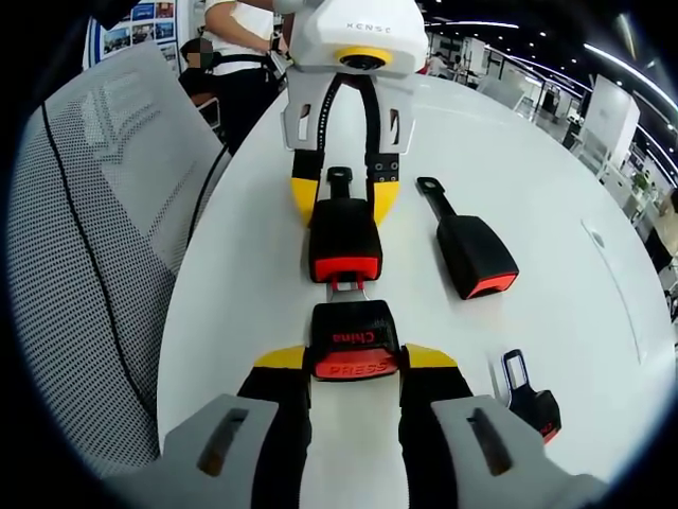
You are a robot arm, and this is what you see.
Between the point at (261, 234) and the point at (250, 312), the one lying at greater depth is the point at (261, 234).
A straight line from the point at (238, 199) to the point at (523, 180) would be 44.1 cm long.
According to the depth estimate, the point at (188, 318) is 14.4 cm from the camera.
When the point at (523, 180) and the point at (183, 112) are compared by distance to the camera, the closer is the point at (183, 112).
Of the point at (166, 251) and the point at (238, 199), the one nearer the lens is the point at (166, 251).
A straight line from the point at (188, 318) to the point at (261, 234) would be 10.1 cm long.
